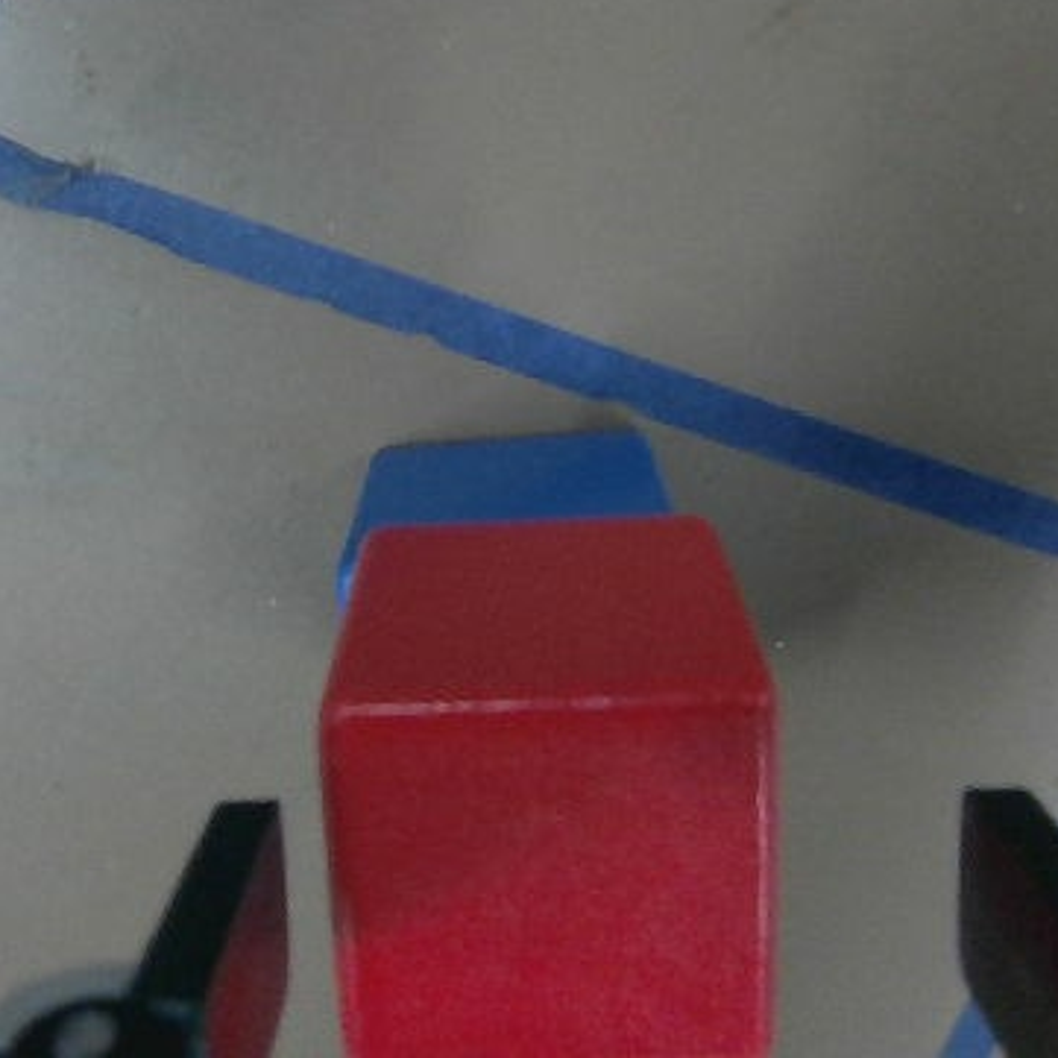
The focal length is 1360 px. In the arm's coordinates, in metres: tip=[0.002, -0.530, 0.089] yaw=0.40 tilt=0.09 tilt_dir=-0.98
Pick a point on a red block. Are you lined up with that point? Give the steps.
Red block: at (552, 713)
Going straight down, the gripper lands at: (616, 845)
Error right in the image: about -0.008 m
Error up in the image: about 0.024 m
Image right, in the arm's axes = (cos(yaw), sin(yaw)) = (cos(0.40), sin(0.40)) = (0.921, 0.389)
Image up, in the arm's axes = (-sin(yaw), cos(yaw)) = (-0.389, 0.921)
Move = error right * image right + error up * image up = -0.008 * (0.921, 0.389) + 0.024 * (-0.389, 0.921) = (-0.017, 0.019) m
Target = tip + move = (0.002, -0.530) + (-0.017, 0.019) = (-0.015, -0.511) m
Distance to move = sqrt((-0.017)^2 + 0.019^2) = 0.025 m
Lined up (within 0.02 m)? 0.025 >= 0.02, so no
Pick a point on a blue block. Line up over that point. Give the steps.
Blue block: at (564, 473)
Going straight down, the gripper lands at: (616, 845)
Error right in the image: about -0.003 m
Error up in the image: about 0.026 m
Image right, in the arm's axes = (cos(yaw), sin(yaw)) = (cos(0.40), sin(0.40)) = (0.921, 0.389)
Image up, in the arm's axes = (-sin(yaw), cos(yaw)) = (-0.389, 0.921)
Move = error right * image right + error up * image up = -0.003 * (0.921, 0.389) + 0.026 * (-0.389, 0.921) = (-0.013, 0.023) m
Target = tip + move = (0.002, -0.530) + (-0.013, 0.023) = (-0.011, -0.507) m
Distance to move = sqrt((-0.013)^2 + 0.023^2) = 0.026 m
Lined up already (within 0.02 m)? 0.026 >= 0.02, so no
